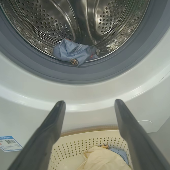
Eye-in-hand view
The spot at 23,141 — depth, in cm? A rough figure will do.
40 cm
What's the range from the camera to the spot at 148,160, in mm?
60 mm
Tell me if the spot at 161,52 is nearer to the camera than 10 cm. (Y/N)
N
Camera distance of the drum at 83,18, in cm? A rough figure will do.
47 cm
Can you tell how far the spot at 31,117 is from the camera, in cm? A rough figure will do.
32 cm
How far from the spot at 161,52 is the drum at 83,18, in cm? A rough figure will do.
33 cm
